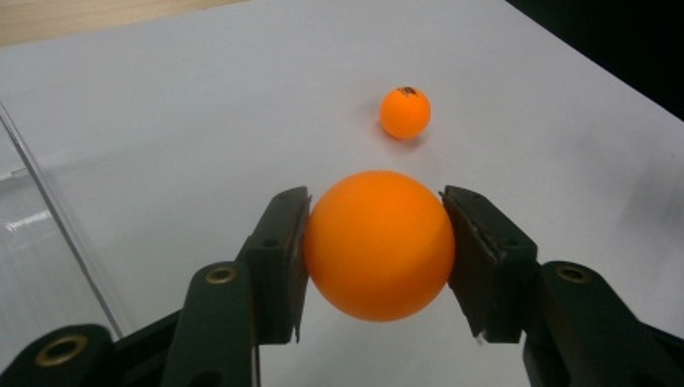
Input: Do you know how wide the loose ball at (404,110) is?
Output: Around 39mm across.
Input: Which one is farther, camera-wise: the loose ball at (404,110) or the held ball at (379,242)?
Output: I'd go with the loose ball.
